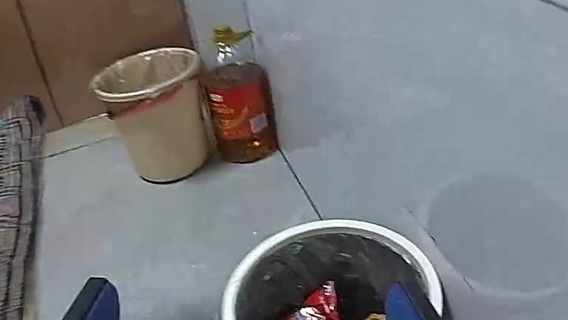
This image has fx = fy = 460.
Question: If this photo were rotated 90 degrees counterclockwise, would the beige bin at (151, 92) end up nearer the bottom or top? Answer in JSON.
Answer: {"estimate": "bottom"}

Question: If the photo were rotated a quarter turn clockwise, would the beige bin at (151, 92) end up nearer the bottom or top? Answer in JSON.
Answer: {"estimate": "top"}

